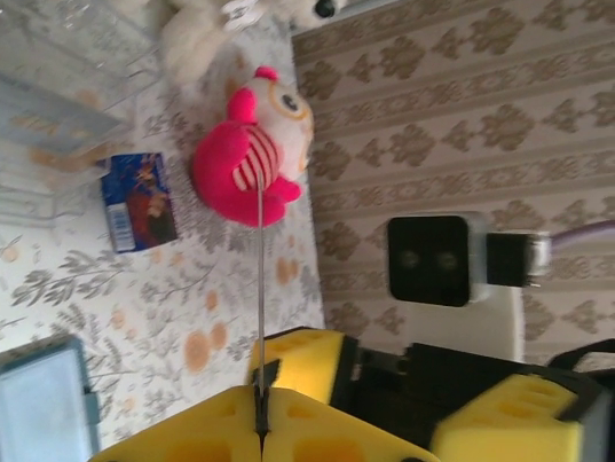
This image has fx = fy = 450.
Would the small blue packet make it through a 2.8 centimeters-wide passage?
Nope
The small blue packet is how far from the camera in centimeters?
Roughly 33.7 centimeters from the viewpoint.
